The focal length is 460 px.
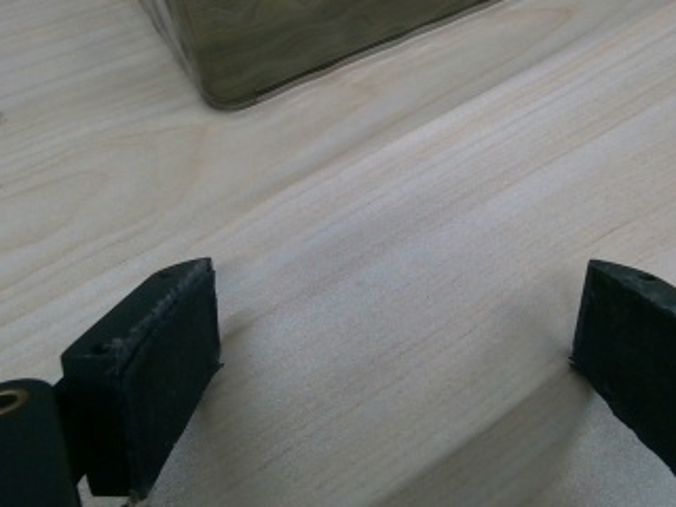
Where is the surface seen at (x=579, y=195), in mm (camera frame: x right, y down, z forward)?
(69, -17, 128)

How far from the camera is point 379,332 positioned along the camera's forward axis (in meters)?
0.113

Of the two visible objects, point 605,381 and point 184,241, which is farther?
point 184,241

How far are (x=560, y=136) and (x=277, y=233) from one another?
0.091 meters

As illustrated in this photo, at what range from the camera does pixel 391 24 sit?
0.497 feet

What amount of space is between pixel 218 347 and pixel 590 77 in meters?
0.144

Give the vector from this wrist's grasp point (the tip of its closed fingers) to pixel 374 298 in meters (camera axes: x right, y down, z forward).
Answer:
(-0.005, 0.004, 0.004)

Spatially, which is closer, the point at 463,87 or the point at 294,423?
the point at 294,423

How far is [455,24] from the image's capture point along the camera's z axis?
16.2 centimetres

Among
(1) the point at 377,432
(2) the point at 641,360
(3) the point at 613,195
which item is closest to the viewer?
(2) the point at 641,360

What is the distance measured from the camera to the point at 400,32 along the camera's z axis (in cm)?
15.5

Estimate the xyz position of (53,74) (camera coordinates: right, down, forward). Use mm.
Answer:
(-97, -61, 160)

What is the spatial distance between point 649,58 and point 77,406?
0.621ft

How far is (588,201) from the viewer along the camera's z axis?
0.126 metres

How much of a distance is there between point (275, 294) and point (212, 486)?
0.149 feet

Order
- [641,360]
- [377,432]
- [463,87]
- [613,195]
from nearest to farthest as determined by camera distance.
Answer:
[641,360], [377,432], [613,195], [463,87]

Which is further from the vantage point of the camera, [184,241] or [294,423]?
[184,241]

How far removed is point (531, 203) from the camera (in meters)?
0.127

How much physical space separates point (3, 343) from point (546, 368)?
0.434ft

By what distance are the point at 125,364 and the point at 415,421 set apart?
0.065m

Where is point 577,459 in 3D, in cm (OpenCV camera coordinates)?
(5.2, 4.5, 9.7)

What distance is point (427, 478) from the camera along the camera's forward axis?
9.7 centimetres

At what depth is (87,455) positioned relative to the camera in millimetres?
64

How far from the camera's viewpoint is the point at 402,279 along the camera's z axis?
0.389 ft

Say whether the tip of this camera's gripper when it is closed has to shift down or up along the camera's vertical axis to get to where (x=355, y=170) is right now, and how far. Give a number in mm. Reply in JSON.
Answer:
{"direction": "up", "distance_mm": 32}

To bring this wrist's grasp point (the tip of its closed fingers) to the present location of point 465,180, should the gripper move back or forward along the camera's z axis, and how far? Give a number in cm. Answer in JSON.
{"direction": "forward", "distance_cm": 1.9}

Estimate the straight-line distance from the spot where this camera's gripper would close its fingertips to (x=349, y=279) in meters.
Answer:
0.013
